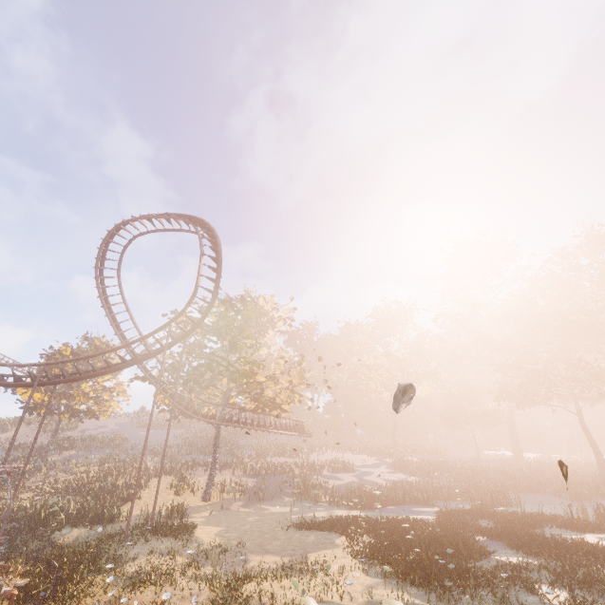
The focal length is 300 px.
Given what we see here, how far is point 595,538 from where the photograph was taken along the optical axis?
1471 cm

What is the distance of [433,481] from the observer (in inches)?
1388

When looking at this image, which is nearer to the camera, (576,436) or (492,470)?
(492,470)

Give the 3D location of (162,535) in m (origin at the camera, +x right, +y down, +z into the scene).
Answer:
(-7.29, 12.17, 15.83)

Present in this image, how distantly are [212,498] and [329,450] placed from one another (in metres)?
30.8

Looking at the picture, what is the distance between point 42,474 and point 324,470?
104ft

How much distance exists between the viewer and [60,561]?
12156mm

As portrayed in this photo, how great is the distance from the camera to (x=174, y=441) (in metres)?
52.4

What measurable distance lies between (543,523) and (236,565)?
17408mm

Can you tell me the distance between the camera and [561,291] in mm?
46269

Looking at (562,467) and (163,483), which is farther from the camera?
(163,483)

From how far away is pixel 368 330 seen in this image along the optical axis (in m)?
57.2

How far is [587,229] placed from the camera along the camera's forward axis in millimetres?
50358

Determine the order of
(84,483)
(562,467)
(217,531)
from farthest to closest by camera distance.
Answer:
1. (84,483)
2. (217,531)
3. (562,467)

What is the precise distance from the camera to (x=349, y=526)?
17078 mm

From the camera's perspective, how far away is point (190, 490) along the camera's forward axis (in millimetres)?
29668

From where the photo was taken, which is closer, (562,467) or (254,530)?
(562,467)

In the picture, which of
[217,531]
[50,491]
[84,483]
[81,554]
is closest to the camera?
[81,554]

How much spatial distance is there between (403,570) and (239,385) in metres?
21.3

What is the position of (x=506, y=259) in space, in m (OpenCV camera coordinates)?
(36.60, -7.56, 54.48)

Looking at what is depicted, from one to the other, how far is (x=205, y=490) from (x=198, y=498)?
145 cm

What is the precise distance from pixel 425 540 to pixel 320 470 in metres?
26.9

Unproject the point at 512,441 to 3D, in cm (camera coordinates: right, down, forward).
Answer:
(3514, 2332, 5078)
